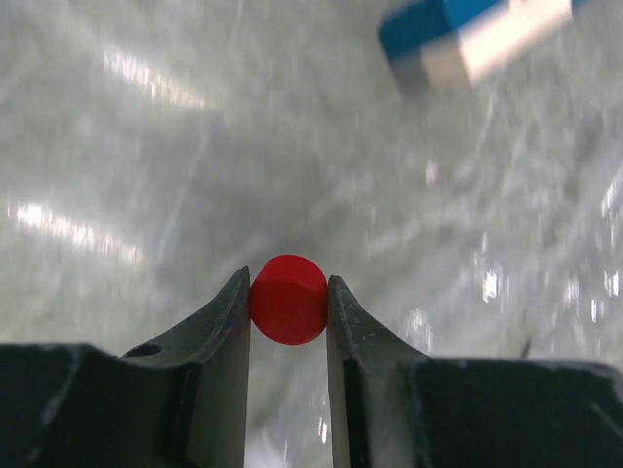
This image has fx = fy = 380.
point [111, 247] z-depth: 21.0 centimetres
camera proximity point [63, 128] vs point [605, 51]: point [63, 128]
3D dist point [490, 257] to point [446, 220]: 5.3 centimetres
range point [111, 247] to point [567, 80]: 31.9 centimetres
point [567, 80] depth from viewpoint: 26.6 centimetres
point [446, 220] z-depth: 26.7 centimetres
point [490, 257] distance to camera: 28.7 centimetres
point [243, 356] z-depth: 7.2 centimetres
